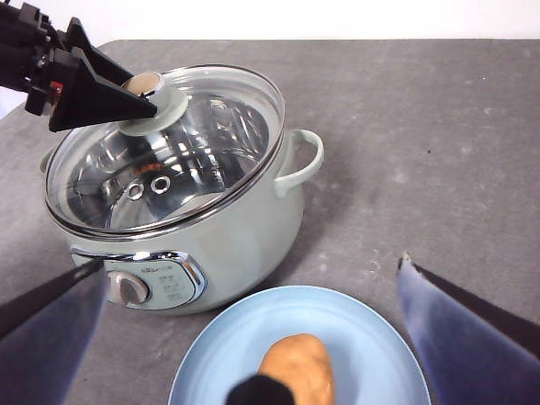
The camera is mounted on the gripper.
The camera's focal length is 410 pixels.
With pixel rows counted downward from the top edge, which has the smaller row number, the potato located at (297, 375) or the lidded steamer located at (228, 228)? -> the lidded steamer
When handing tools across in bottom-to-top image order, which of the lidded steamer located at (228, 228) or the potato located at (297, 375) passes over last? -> the lidded steamer
